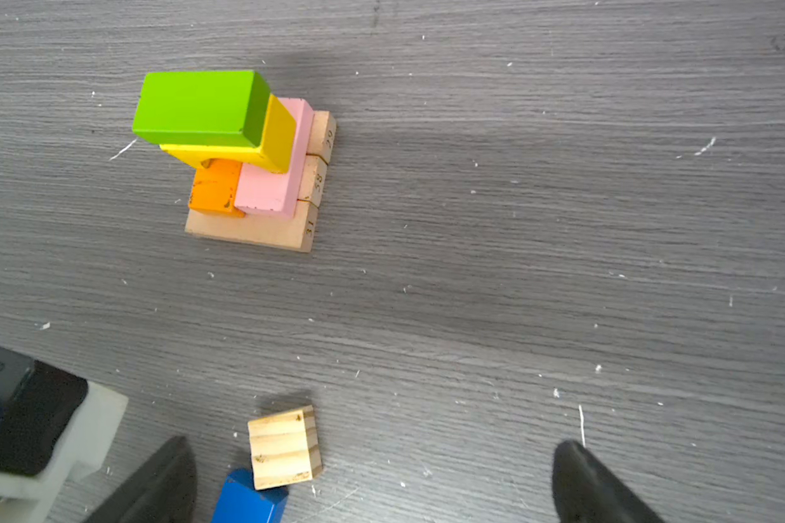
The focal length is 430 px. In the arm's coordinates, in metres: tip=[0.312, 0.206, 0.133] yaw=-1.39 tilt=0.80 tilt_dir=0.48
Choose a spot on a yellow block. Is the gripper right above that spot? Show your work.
Yellow block: at (270, 154)
Where the gripper would land: (443, 401)
Gap right in the image ≈ -0.070 m
Gap up in the image ≈ 0.107 m
Image right, in the arm's axes = (cos(yaw), sin(yaw)) = (cos(-1.39), sin(-1.39)) = (0.180, -0.984)
Image up, in the arm's axes = (-sin(yaw), cos(yaw)) = (0.984, 0.180)
Move = gap right × image right + gap up × image up = -0.070 × (0.180, -0.984) + 0.107 × (0.984, 0.180) = (0.093, 0.088) m
Goal = tip + move = (0.312, 0.206) + (0.093, 0.088) = (0.405, 0.294) m
Distance to move = √(0.093² + 0.088²) = 0.128 m
Lined up (within 0.02 m)? 0.128 ≥ 0.02, so no
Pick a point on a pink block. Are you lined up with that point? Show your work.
Pink block: at (266, 193)
Where the gripper would land: (443, 401)
Gap right in the image ≈ -0.082 m
Gap up in the image ≈ 0.096 m
Image right, in the arm's axes = (cos(yaw), sin(yaw)) = (cos(-1.39), sin(-1.39)) = (0.180, -0.984)
Image up, in the arm's axes = (-sin(yaw), cos(yaw)) = (0.984, 0.180)
Move = gap right × image right + gap up × image up = -0.082 × (0.180, -0.984) + 0.096 × (0.984, 0.180) = (0.080, 0.098) m
Goal = tip + move = (0.312, 0.206) + (0.080, 0.098) = (0.392, 0.304) m
Distance to move = √(0.080² + 0.098²) = 0.127 m
Lined up (within 0.02 m)? 0.127 ≥ 0.02, so no
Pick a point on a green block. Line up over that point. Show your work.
Green block: at (194, 106)
Where the gripper would land: (443, 401)
Gap right in the image ≈ -0.095 m
Gap up in the image ≈ 0.122 m
Image right, in the arm's axes = (cos(yaw), sin(yaw)) = (cos(-1.39), sin(-1.39)) = (0.180, -0.984)
Image up, in the arm's axes = (-sin(yaw), cos(yaw)) = (0.984, 0.180)
Move = gap right × image right + gap up × image up = -0.095 × (0.180, -0.984) + 0.122 × (0.984, 0.180) = (0.103, 0.115) m
Goal = tip + move = (0.312, 0.206) + (0.103, 0.115) = (0.415, 0.321) m
Distance to move = √(0.103² + 0.115²) = 0.154 m
Lined up before moving (within 0.02 m)? 0.154 ≥ 0.02, so no
